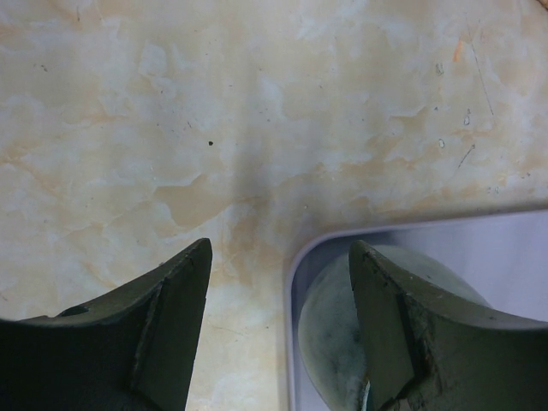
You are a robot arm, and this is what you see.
Of the two, the spot at pixel (347,367) and the spot at pixel (271,24), the farther is the spot at pixel (271,24).
The straight-line distance between the spot at pixel (347,367) and the grey-green cup located at (330,335) is 1.7 centimeters.
Comparing the spot at pixel (491,330) and the grey-green cup located at (330,335), the more distant object is the grey-green cup located at (330,335).
